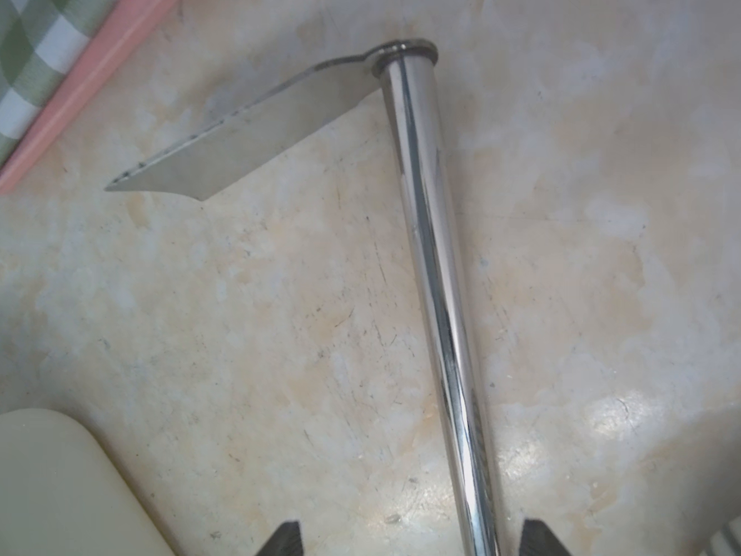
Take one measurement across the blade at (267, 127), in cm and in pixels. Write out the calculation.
Physical span ≈ 11.6 cm
Opposite edges: (155, 191), (371, 69)
Span in pixels = √((371 - 155)² + (191 - 69)²) = 248 px
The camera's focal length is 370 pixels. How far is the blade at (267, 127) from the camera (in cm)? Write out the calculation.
Distance from the camera = focal length · physical span / span in pixels = 370 · 11.6 / 248 = 17.3 cm
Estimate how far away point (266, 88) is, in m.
0.185
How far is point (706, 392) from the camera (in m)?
0.168
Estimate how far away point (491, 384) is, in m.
0.190
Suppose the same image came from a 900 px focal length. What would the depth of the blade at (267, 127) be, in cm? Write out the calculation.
Distance from the camera = focal length · physical span / span in pixels = 900 · 11.6 / 248 = 42.1 cm
